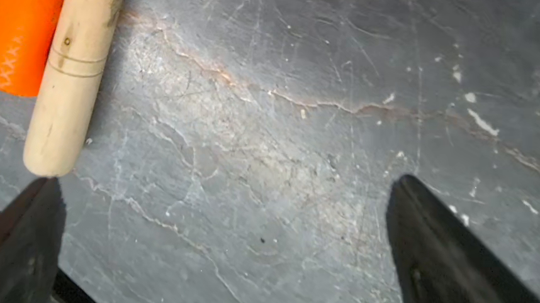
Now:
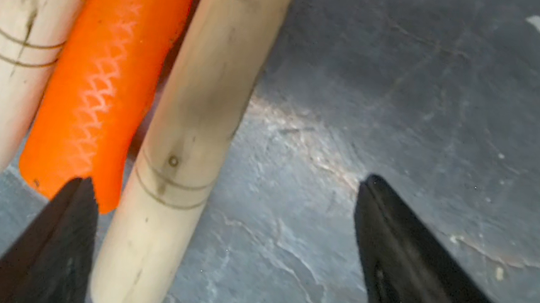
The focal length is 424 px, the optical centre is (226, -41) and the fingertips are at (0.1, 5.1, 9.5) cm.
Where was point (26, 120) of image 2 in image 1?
out of view
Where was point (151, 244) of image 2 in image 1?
[57, 103]
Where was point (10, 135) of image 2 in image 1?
out of view
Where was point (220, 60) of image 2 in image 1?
out of view
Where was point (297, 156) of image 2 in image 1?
[163, 49]
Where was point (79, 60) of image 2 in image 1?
out of view
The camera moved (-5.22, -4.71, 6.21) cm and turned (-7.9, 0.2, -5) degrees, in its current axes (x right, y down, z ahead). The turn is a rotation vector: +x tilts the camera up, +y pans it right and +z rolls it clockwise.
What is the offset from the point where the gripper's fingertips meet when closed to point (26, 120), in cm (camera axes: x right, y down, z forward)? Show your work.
Same point in image 1: out of view, so can't triangulate
Depth ≈ 12.4 cm
Right of the camera ≈ -5.9 cm
Down from the camera ≈ 4.4 cm
From the fingertips = (right, down, depth) - fingertips = (-5.9, 4.4, 12.4) - (0.1, 5.1, 9.5) = (-6.0, -0.7, 2.9) cm
Between the fingers? no
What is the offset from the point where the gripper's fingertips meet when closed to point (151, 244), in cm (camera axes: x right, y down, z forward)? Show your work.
Same point in image 1: (57, 103)
Lens distortion: small
Without the rotation = (57, 103) rotated by (7.9, -0.2, 5) degrees = (52, 26)
Parallax in y = 26 - 244 = -218 px
Pixels from centre = 26 - (-41) = 67 px
Depth = (focal length * move down - pixels from centre * move ahead) / parallax = (424 * (-4.71) - 67 * 6.21) / (-218) = (-1997.04 - 416.07) / (-218) = -2413.11 / (-218) = 11.1 cm
Right of the camera ≈ -2.0 cm
Down from the camera ≈ 7.0 cm
From the fingertips = (right, down, depth) - fingertips = (-2.0, 7.0, 11.1) - (0.1, 5.1, 9.5) = (-2.1, 1.9, 1.6) cm
Between the fingers? no
